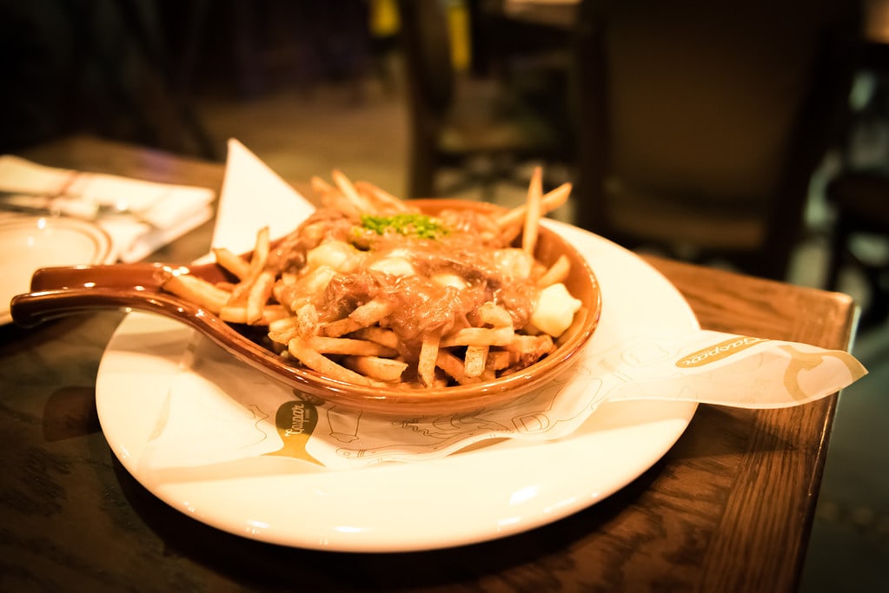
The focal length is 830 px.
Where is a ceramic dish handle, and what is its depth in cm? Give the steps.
Position in the image: (101, 276)
Endpoints: (31, 280), (166, 274)
Size in pixels = √((166 − 31)² + (280 − 274)²) = 135 px
Real size ≈ 7.1 cm
Depth = focal length × real size / size in pixels = 830 × 7.1 / 135 = 43.7 cm
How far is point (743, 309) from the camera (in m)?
0.52
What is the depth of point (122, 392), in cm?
41.4
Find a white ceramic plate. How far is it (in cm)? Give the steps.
Position in the image: (408, 488)
Endpoints: (131, 471), (692, 412)
Size in pixels = √((692 − 131)² + (471 − 412)²) = 564 px
Real size ≈ 24.7 cm
Depth = focal length × real size / size in pixels = 830 × 24.7 / 564 = 36.3 cm
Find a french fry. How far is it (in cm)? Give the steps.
Position in the image: (324, 363)
Endpoints: (287, 345), (376, 385)
Size in pixels = √((376 − 287)² + (385 − 345)²) = 98 px
Real size ≈ 4.6 cm
Depth = focal length × real size / size in pixels = 830 × 4.6 / 98 = 39.0 cm
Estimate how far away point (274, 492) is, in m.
0.36
